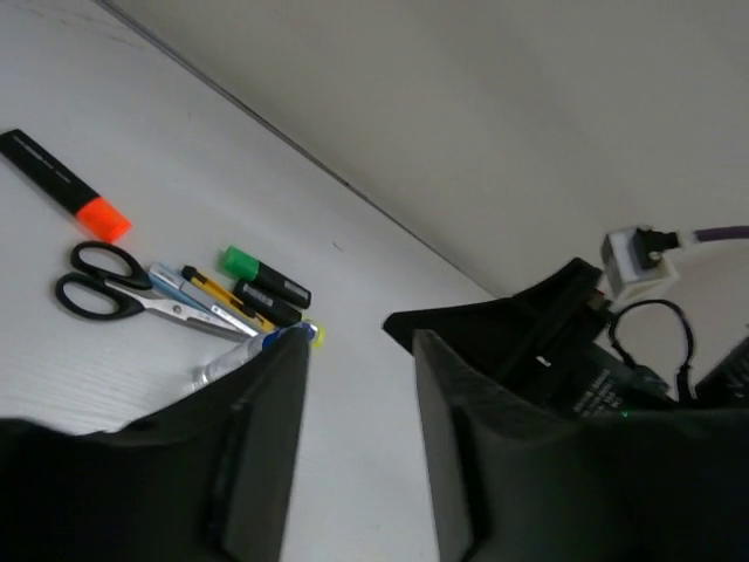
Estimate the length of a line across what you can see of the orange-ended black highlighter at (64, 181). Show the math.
True span ≈ 2.3 cm
Edge pixels: (52, 196), (71, 173)
Span in pixels = √((71 − 52)² + (196 − 173)²) = 30 px
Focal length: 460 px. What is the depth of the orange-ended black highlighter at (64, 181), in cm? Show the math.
Distance from the camera = focal length × true span / span in pixels = 460 × 2.3 / 30 = 35.3 cm
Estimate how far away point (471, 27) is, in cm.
49.6
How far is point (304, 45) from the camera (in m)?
0.514
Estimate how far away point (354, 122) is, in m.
0.600
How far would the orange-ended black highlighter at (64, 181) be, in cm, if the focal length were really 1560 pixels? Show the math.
Distance from the camera = focal length × true span / span in pixels = 1560 × 2.3 / 30 = 119.6 cm
